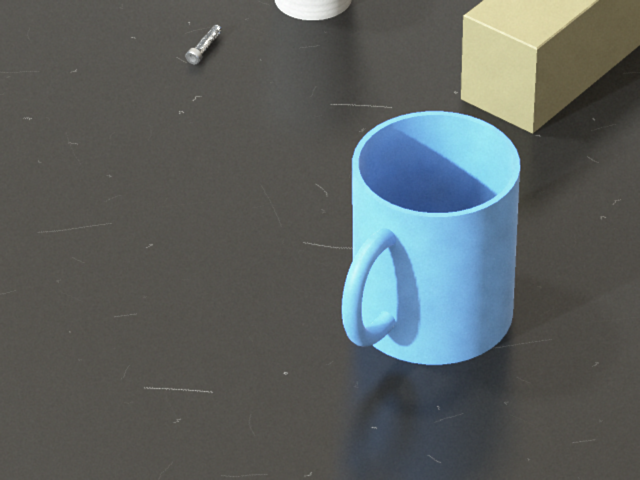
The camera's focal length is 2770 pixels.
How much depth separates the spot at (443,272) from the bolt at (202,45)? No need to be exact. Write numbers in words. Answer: twenty-four centimetres
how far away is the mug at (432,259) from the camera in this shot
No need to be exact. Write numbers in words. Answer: one hundred forty-one centimetres
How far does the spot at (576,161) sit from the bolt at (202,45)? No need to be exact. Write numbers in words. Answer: twenty-four centimetres
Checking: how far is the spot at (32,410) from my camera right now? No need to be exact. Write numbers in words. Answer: one hundred forty-three centimetres
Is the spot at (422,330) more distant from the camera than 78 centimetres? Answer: yes
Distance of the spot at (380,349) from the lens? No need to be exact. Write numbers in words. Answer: one hundred forty-six centimetres
